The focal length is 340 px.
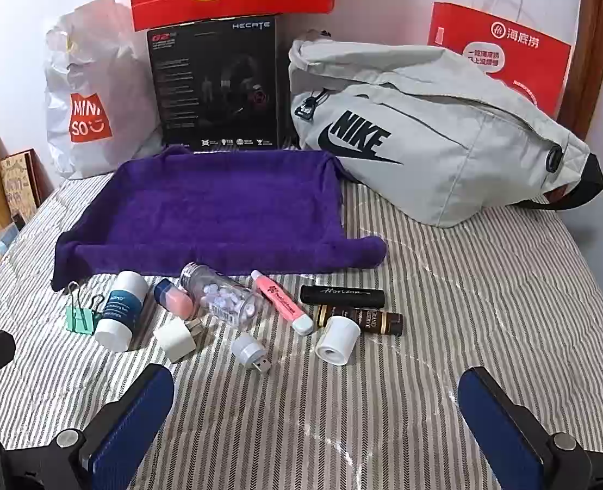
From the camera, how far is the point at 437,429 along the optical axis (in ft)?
0.716

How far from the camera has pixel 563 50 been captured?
1.161 ft

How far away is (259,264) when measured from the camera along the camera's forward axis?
334 millimetres

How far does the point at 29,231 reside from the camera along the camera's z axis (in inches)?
16.90

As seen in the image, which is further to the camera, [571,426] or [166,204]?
[166,204]

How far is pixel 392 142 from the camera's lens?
0.381 meters

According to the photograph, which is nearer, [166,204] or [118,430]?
[118,430]

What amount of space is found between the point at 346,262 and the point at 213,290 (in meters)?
0.129

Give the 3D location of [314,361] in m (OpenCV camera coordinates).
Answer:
(0.010, 0.099, 0.272)

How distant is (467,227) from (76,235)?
50.5cm

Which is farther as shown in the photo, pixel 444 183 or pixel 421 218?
pixel 421 218

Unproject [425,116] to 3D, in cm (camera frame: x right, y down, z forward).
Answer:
(14.1, -15.1, 35.0)

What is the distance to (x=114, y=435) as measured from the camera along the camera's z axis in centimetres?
6.5

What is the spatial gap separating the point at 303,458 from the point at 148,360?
0.534 feet

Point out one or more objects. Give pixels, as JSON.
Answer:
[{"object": "clear pill bottle", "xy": [222, 298]}]

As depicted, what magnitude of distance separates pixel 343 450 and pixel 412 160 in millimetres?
312

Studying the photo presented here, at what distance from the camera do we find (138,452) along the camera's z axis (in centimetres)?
7.4

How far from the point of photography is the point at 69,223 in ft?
1.428
